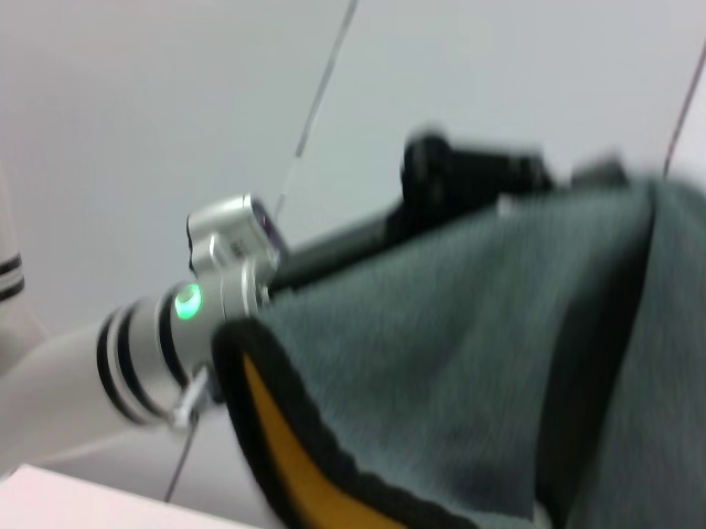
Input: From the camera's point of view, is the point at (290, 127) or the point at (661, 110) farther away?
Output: the point at (661, 110)
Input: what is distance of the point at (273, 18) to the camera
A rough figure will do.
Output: about 24 in
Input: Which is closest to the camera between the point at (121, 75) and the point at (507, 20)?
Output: the point at (121, 75)
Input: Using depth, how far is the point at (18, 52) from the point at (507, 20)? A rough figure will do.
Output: about 18 in
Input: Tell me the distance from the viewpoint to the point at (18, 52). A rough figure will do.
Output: about 22 in
